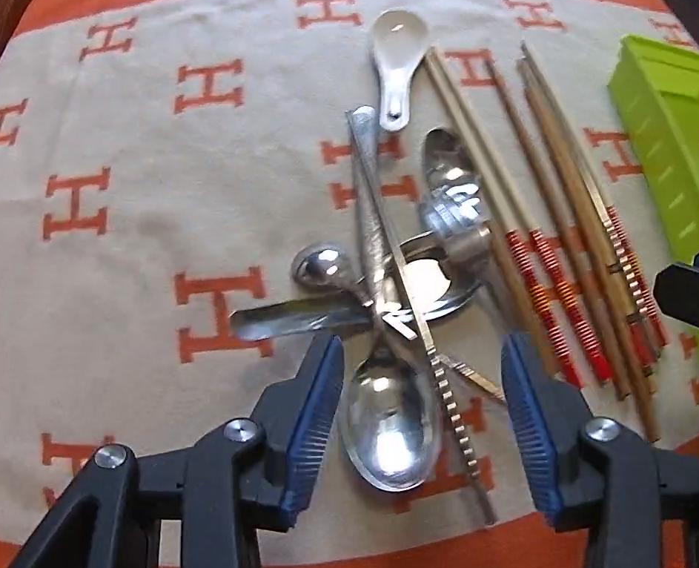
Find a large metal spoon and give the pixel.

(x=390, y=425)

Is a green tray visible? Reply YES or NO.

YES

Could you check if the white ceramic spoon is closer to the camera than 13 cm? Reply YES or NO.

NO

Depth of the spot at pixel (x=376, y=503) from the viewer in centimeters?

I'd say 18.5 cm.

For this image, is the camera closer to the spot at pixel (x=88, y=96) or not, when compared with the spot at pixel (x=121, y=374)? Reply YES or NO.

NO

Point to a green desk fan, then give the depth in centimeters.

I don't see a green desk fan.

